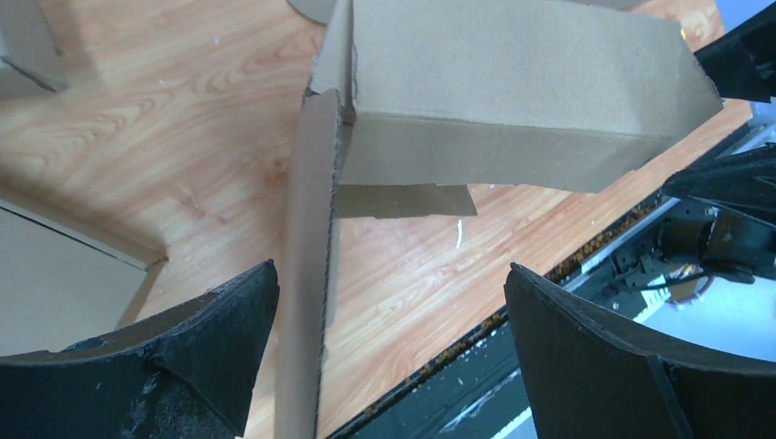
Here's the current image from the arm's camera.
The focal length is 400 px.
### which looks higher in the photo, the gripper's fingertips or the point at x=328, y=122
the point at x=328, y=122

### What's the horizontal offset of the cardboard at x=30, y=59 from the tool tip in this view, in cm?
left by 23.5 centimeters

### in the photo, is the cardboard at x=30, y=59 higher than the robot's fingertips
yes

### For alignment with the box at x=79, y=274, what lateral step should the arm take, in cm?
left by 24.2 centimeters

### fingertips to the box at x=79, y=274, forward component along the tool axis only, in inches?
around 3.0 inches

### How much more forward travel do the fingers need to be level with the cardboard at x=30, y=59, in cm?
around 16.1 centimeters

